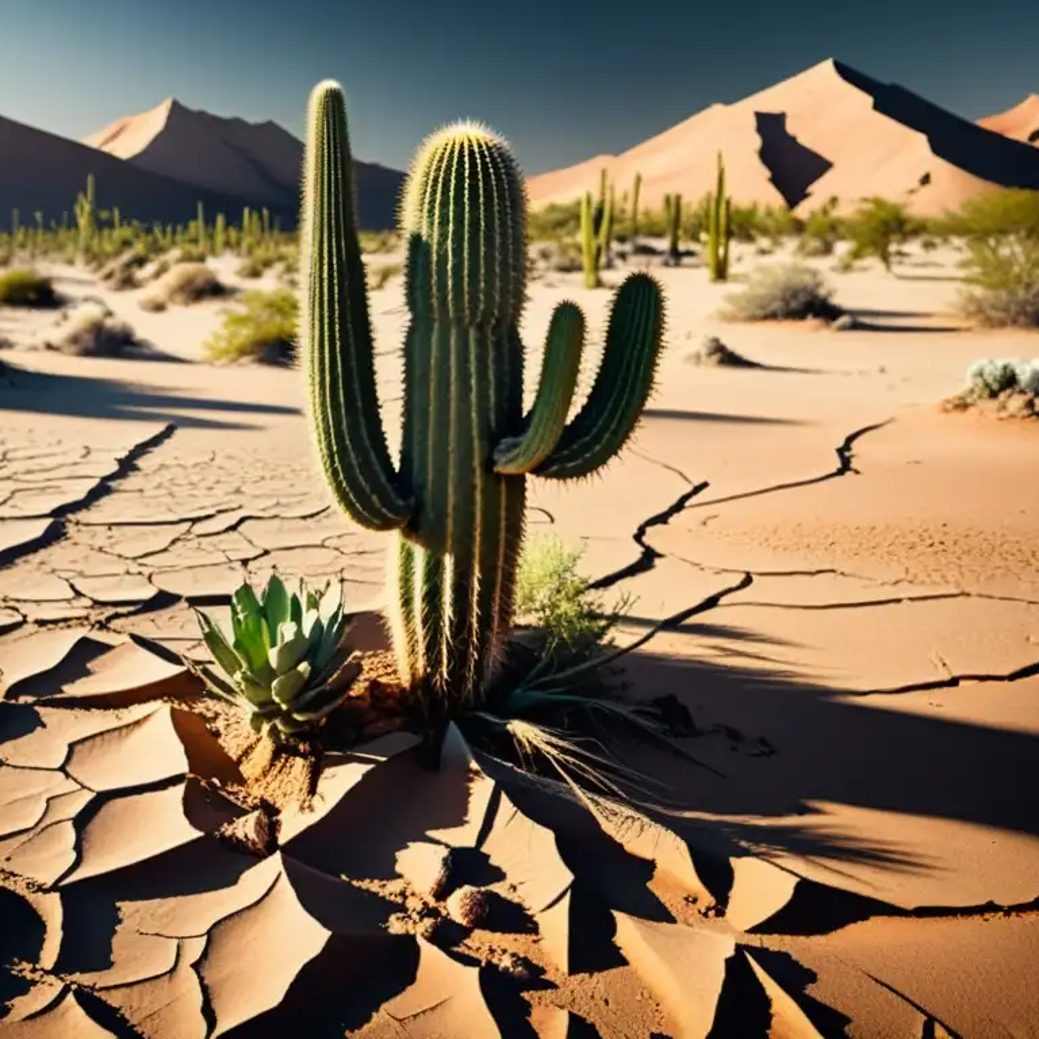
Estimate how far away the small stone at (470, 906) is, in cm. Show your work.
Opposite edges: (445, 906), (491, 906)
Actual size: about 12.2 cm
Size in the image = 491 - 445 = 46 px
Focal length: about 1120 px
Depth = focal length * actual size / size in the image = 1120 * 12.2 / 46 = 297.0 cm
